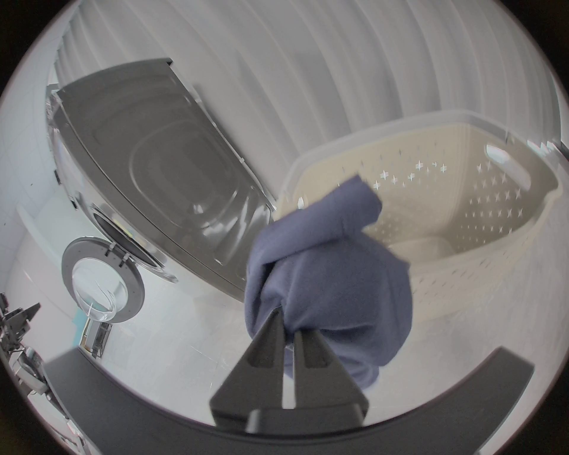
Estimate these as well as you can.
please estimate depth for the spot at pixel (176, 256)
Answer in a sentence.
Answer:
Its depth is about 27.4 cm.
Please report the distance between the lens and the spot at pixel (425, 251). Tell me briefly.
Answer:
Depth: 34.9 cm.
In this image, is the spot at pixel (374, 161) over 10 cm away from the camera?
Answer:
yes
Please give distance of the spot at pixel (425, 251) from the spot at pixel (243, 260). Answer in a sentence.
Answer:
It's about 53.9 cm.
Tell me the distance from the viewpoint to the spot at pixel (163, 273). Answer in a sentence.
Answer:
It's about 47.4 cm away.
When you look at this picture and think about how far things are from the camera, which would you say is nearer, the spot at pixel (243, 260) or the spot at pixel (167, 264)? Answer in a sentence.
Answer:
That's the spot at pixel (167, 264).
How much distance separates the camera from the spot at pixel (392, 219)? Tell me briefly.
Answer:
Around 36.1 cm.
